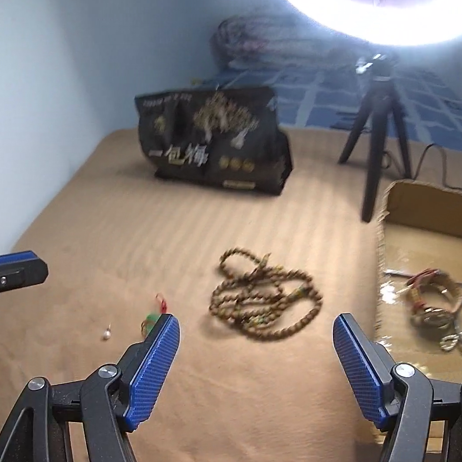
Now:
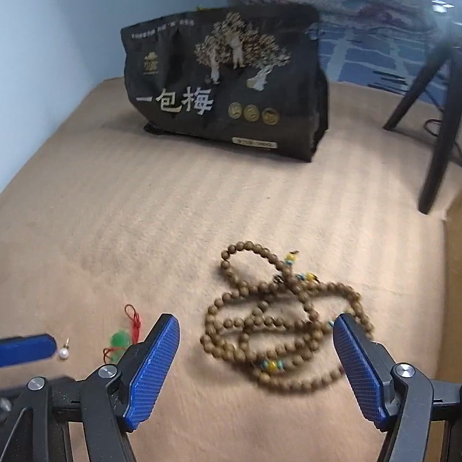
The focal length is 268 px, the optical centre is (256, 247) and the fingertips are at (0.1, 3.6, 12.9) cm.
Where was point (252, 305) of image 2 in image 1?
[241, 288]
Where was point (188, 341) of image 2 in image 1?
[200, 313]
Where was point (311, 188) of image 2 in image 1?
[280, 213]
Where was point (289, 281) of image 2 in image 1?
[264, 271]
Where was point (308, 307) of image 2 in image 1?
[276, 283]
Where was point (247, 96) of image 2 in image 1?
[231, 152]
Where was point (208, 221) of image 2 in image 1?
[209, 240]
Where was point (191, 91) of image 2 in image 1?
[191, 147]
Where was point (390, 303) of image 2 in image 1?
[334, 281]
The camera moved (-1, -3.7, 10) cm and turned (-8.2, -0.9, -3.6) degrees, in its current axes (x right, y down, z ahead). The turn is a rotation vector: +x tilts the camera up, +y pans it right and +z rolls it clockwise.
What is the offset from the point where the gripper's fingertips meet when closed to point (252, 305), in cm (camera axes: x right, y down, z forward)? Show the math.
In image 1: (241, 288)
Lens distortion: small
Without the rotation = (241, 288) rotated by (8.2, 0.9, 3.6) degrees = (244, 248)
Parallax in y = 248 − 305 = -57 px
Pixels from centre = 248 − 247 = 1 px
Depth = (focal length × move down − pixels from centre × move ahead) / parallax = (268 × (-3.7) − 1 × 10) / (-57) = (-991.6 − 10) / (-57) = -1001.6 / (-57) = 17.6 cm
Right of the camera = (x − centre x) × depth / focal length = (252 − 256) × 17.6 / 268 = -0.3 cm
Down from the camera = (y − centre y) × depth / focal length = (305 − 247) × 17.6 / 268 = 3.8 cm
Offset = (right, down, depth) − fingertips = (-0.3, 3.8, 17.6) − (0.1, 3.6, 12.9) = (-0.4, 0.2, 4.7) cm
Between the fingers? no
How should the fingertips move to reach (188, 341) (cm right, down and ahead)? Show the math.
In image 1: (200, 313)
Lens distortion: small
Without the rotation = (200, 313) rotated by (8.2, 0.9, 3.6) degrees = (203, 270)
Parallax in y = 270 − 341 = -71 px
Pixels from centre = 270 − 247 = 23 px
Depth = (focal length × move down − pixels from centre × move ahead) / parallax = (268 × (-3.7) − 23 × 10) / (-71) = (-991.6 − 230) / (-71) = -1221.6 / (-71) = 17.2 cm
Right of the camera ≈ -4.7 cm
Down from the camera ≈ 6.5 cm
Offset = (right, down, depth) − fingertips = (-4.7, 6.5, 17.2) − (0.1, 3.6, 12.9) = (-4.8, 2.9, 4.3) cm
Between the fingers? no
